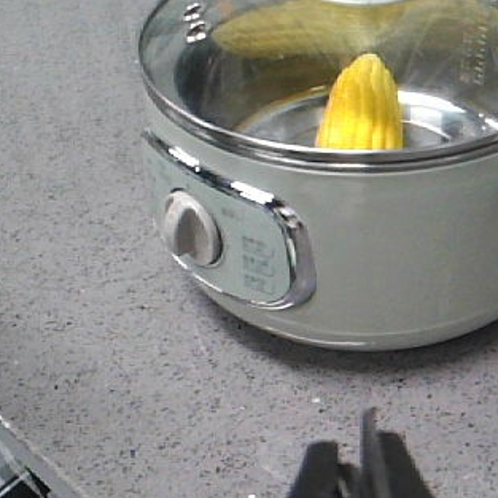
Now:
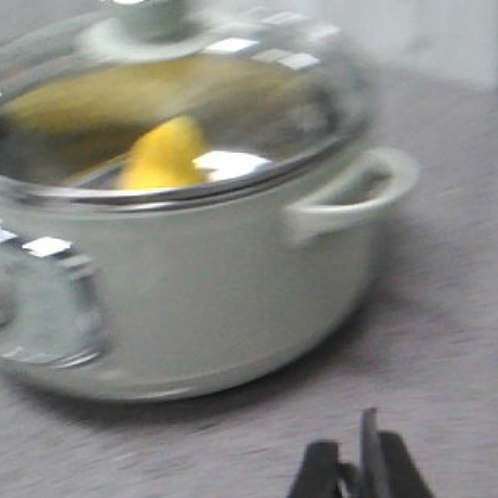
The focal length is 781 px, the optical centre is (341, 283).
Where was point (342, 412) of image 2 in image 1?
out of view
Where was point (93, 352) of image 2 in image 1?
[298, 300]
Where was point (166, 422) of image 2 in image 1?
[354, 370]
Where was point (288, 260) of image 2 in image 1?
out of view
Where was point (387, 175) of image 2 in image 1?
out of view
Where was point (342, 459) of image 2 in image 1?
on the gripper
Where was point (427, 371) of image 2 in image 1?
out of view
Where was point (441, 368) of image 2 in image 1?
out of view
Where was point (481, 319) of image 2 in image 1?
out of view
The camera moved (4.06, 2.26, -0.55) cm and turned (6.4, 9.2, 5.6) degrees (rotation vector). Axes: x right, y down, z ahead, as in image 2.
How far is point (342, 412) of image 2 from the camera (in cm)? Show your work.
Same point in image 1: out of view, so can't triangulate
Depth by eye: about 43.0 cm
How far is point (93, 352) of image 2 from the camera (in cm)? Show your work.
Same point in image 1: (298, 300)
Lens distortion: small
With the camera's turn undone = (298, 300) rotated by (-6.4, -9.2, -5.6) degrees = (175, 400)
Parallax in x = 175 - 93 = 82 px
Pixels from centre = 175 - 341 = -166 px
Depth = (focal length * move right - pixels from centre * move ahead) / parallax = (781 * 4.06 - (-166) * (-0.55)) / 82 = (3170.86 - 91.3) / 82 = 3079.56 / 82 = 37.6 cm
